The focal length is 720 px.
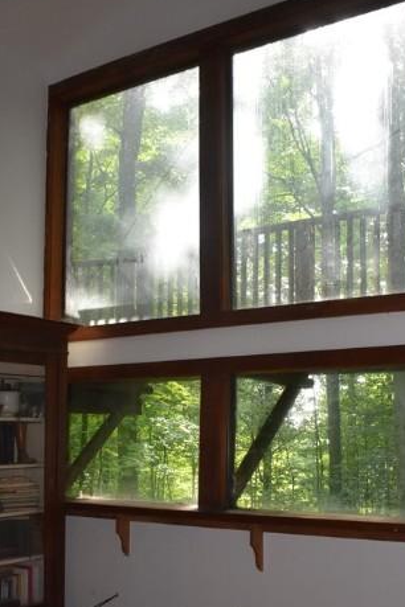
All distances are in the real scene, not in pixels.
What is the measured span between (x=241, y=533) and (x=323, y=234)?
162 centimetres

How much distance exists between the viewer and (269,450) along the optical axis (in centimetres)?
376

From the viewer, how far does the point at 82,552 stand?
432 cm

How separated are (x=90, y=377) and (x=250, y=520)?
4.78ft

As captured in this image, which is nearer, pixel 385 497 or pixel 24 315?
pixel 385 497

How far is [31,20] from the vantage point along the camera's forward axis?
15.1 feet

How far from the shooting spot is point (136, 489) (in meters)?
4.22

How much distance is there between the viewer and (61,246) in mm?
4774

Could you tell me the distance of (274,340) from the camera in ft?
12.4

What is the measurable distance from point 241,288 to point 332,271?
57 cm

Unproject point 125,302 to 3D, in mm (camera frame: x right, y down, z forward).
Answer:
(-470, -2, 4469)

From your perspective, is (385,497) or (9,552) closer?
(385,497)

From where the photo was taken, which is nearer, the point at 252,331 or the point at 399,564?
the point at 399,564

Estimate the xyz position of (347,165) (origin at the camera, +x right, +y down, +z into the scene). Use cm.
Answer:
(74, -69, 370)

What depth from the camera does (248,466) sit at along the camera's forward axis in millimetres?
3820

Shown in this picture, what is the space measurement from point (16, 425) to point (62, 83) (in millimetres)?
2209

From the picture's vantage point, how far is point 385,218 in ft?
11.6

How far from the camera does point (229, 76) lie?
4229 mm

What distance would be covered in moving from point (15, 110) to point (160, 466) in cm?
238

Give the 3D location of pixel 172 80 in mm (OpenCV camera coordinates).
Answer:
(-170, -1317, 4473)

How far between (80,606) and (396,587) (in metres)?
2.07
